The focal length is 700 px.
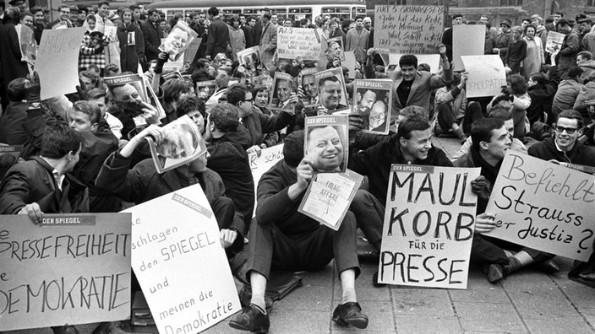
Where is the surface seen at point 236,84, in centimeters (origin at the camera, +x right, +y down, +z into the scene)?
(-62, -83, 707)

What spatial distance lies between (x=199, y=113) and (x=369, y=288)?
2028 mm

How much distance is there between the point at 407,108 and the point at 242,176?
1.76 metres

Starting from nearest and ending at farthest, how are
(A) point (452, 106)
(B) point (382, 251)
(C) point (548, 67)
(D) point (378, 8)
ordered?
(B) point (382, 251)
(D) point (378, 8)
(A) point (452, 106)
(C) point (548, 67)

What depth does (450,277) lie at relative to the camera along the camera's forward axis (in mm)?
4852

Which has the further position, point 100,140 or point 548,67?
point 548,67

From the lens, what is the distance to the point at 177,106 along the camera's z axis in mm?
6066

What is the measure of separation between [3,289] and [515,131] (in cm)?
645

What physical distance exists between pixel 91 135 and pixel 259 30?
48.9 ft

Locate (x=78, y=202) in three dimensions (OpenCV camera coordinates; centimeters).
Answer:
(-137, 22, 438)

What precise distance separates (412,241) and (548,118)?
742cm

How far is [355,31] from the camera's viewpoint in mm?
17391

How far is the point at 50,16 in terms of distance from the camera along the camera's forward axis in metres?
21.6

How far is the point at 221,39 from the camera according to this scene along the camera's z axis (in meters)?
14.7

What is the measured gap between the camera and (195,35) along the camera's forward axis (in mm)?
7234

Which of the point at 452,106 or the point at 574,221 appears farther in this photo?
the point at 452,106

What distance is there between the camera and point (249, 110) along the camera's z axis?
23.0 ft

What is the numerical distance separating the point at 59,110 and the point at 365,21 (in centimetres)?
1372

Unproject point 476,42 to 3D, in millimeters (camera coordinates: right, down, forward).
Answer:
(2008, -1400, 7879)

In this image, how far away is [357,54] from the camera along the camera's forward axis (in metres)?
17.0

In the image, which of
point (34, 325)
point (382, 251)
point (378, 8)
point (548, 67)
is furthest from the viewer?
point (548, 67)

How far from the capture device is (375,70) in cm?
1004

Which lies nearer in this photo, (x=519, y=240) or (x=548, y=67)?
(x=519, y=240)
